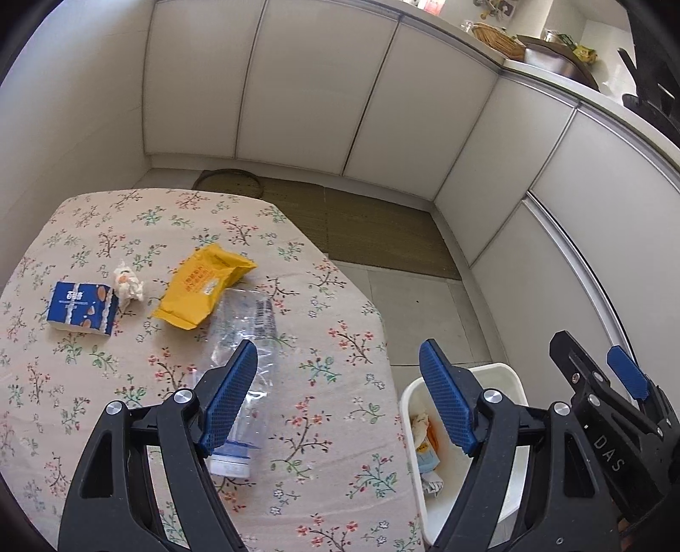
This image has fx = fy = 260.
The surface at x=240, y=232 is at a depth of 0.346m.
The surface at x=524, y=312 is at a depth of 0.546m.
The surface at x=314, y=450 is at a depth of 0.202m.
